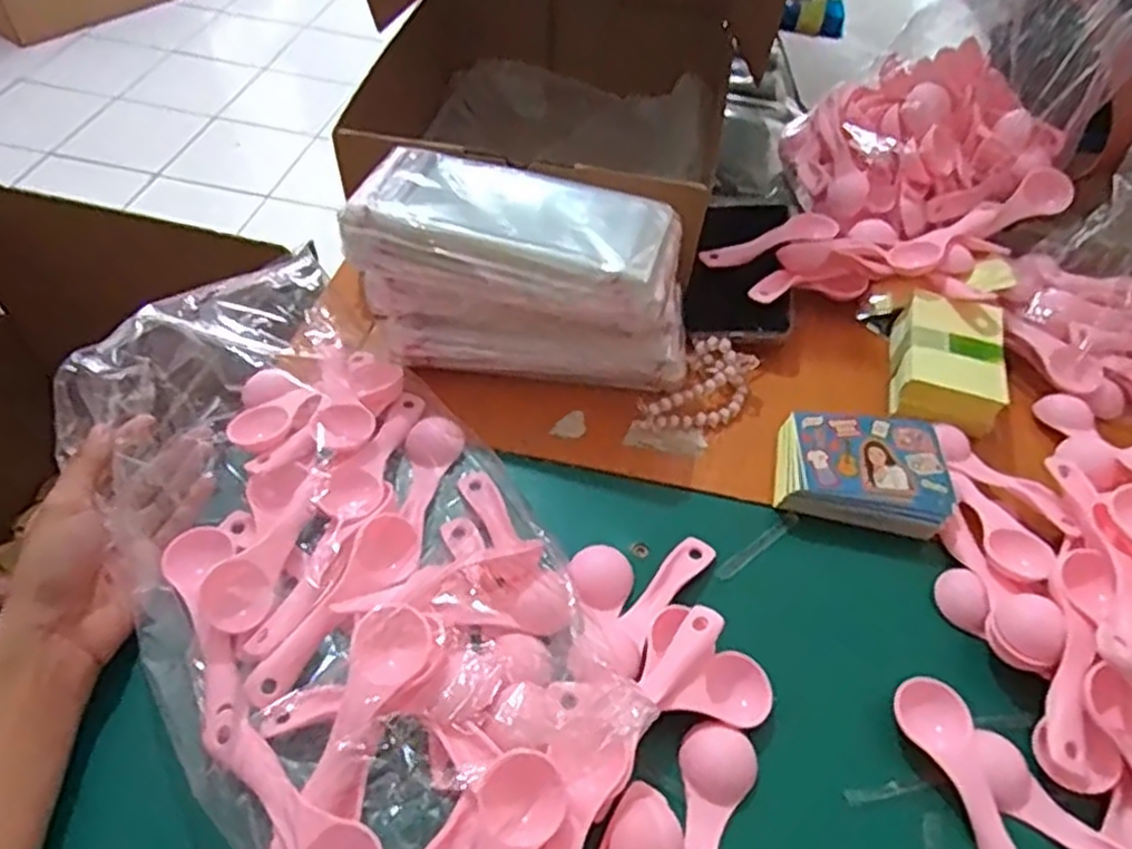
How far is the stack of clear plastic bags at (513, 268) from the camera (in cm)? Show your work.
Edge pixels: (343, 250), (680, 287)
Real size ≈ 22.3 cm
Apparent size = sqrt((680 - 343)^2 + (287 - 250)^2) = 339 px
Focal length ≈ 780 px
Distance = focal length * real size / apparent size = 780 * 22.3 / 339 = 51.3 cm
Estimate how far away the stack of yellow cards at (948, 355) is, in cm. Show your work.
Edge pixels: (974, 302), (974, 437)
Real size ≈ 9.3 cm
Apparent size = 437 - 302 = 135 px
Distance = focal length * real size / apparent size = 780 * 9.3 / 135 = 53.7 cm
